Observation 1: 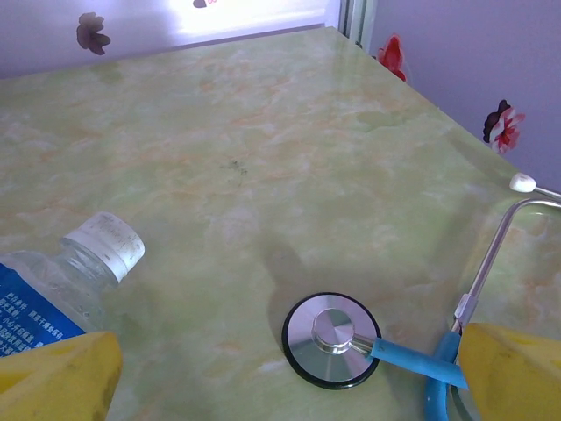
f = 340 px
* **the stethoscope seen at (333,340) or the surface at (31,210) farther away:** surface at (31,210)
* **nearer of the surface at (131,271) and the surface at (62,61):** surface at (131,271)
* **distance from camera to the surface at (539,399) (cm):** 6.5
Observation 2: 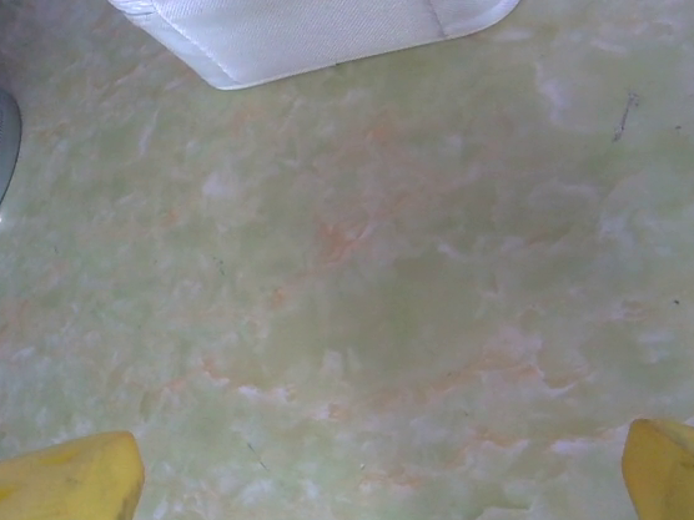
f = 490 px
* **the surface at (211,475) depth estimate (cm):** 28.8
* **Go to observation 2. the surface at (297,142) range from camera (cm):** 32.5
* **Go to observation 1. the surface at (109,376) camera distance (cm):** 8.9
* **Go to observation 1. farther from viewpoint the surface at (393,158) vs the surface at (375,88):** surface at (375,88)
